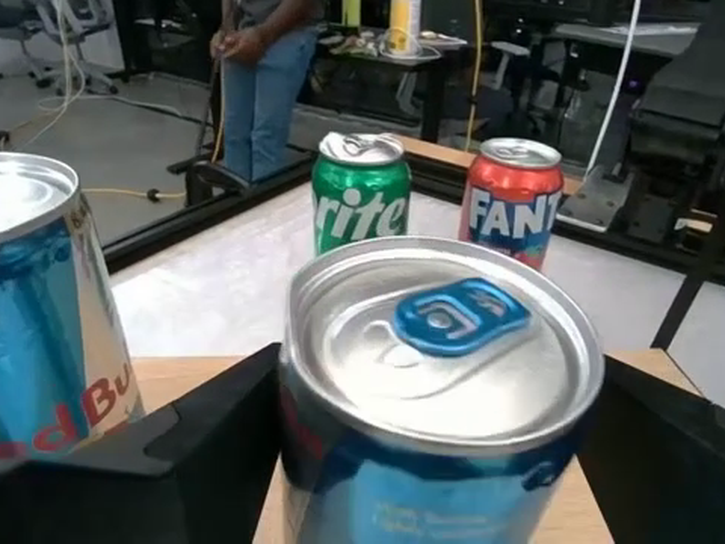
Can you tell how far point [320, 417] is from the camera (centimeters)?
7.2 centimeters.
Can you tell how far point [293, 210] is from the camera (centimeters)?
51.8 centimeters.
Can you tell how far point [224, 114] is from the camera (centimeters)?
193.1 centimeters.
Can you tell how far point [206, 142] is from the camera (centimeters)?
318.2 centimeters.
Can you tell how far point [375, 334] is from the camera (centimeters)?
8.2 centimeters.
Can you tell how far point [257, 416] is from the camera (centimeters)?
8.4 centimeters.
